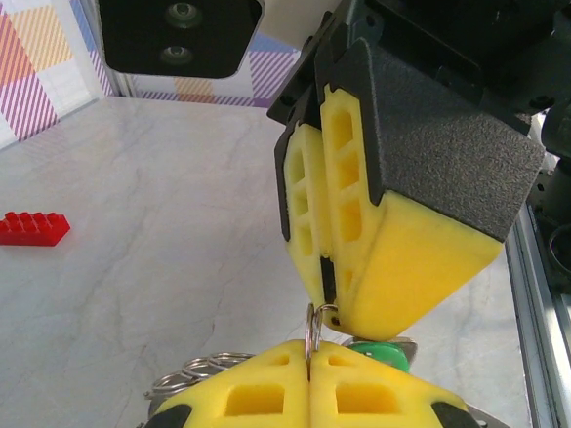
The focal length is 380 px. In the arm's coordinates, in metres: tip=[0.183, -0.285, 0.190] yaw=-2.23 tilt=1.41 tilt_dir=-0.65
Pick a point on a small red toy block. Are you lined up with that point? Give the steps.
Small red toy block: at (37, 229)
Going straight down, the gripper lands: below the image
Offset right in the image ≈ -0.290 m
Offset up in the image ≈ 0.265 m
Image right, in the arm's axes = (cos(yaw), sin(yaw)) = (cos(-2.23), sin(-2.23)) = (-0.612, -0.790)
Image up, in the arm's axes = (-sin(yaw), cos(yaw)) = (0.790, -0.612)
Move = offset right × image right + offset up × image up = -0.290 × (-0.612, -0.790) + 0.265 × (0.790, -0.612) = (0.387, 0.067) m
New position = tip + move = (0.183, -0.285) + (0.387, 0.067) = (0.570, -0.218) m
Length of the move = √(0.387² + 0.067²) = 0.393 m
Lined up (within 0.02 m)? 0.393 ≥ 0.02, so no
